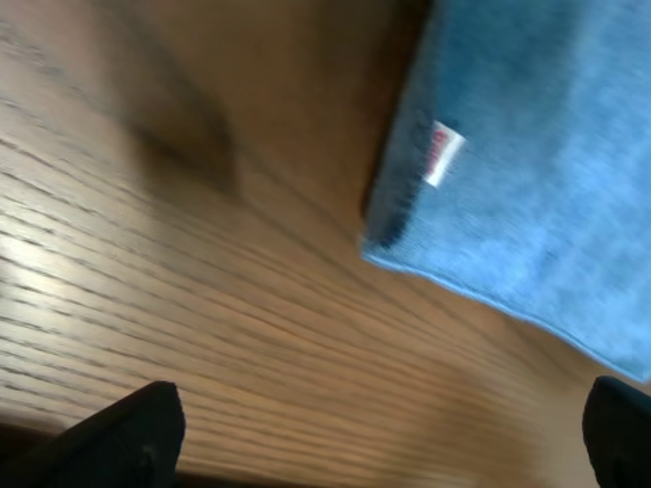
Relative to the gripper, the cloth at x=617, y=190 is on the right.
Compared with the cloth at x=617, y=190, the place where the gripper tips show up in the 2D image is lower.
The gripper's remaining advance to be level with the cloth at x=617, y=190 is 13.3 centimetres.
